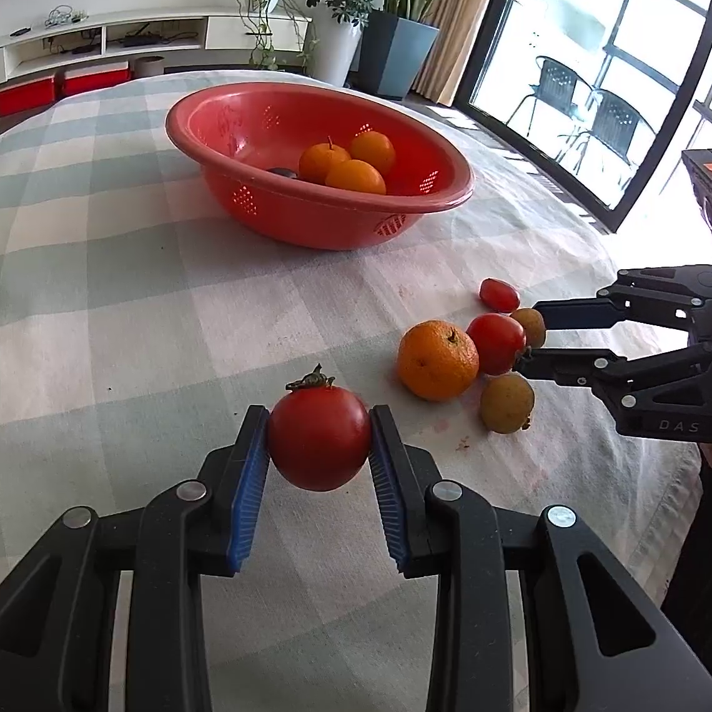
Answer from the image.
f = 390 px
the red tomato broader than 4.2 cm
Answer:
No
For this image, determine the depth of the round table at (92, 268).
Answer:
18 cm
Can you measure the white TV cabinet at (111, 45) to the red tomato at (319, 444)?
Answer:
212 cm
